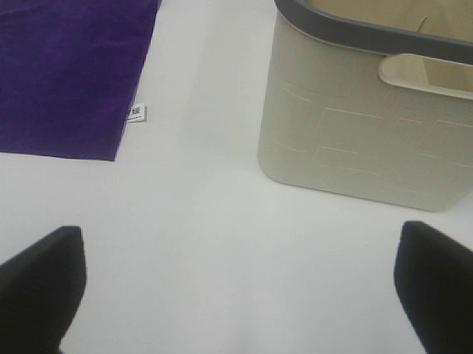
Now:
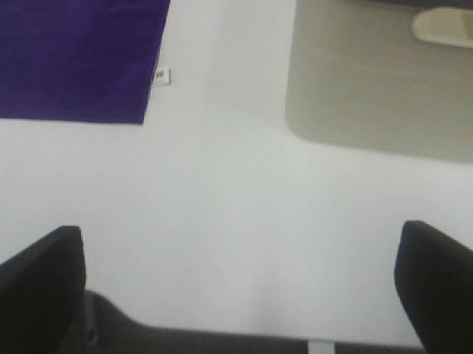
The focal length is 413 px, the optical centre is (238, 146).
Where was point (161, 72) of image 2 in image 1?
[137, 109]
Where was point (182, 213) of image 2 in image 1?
[150, 250]
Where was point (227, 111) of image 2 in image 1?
[201, 148]
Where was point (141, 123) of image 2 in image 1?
[113, 160]
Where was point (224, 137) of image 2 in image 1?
[197, 174]
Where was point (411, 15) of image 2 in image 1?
[378, 59]
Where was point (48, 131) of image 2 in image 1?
[15, 161]
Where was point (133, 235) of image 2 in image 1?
[97, 271]
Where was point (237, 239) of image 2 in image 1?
[205, 278]
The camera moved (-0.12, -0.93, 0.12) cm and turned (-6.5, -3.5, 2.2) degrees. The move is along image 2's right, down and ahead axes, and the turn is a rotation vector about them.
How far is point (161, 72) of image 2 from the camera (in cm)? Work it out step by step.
Same point in image 1: (137, 109)
Lens distortion: small
Without the rotation = (137, 109) rotated by (6.5, 3.5, -2.2) degrees = (160, 65)
Parallax in y = 65 − 72 = -7 px, too small to triangulate
Depth ≈ 45.5 cm
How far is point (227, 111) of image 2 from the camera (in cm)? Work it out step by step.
Same point in image 1: (201, 148)
Lens distortion: small
Without the rotation = (201, 148) rotated by (6.5, 3.5, -2.2) degrees = (225, 102)
Parallax in y = 102 − 111 = -9 px, too small to triangulate
Depth ≈ 42.7 cm
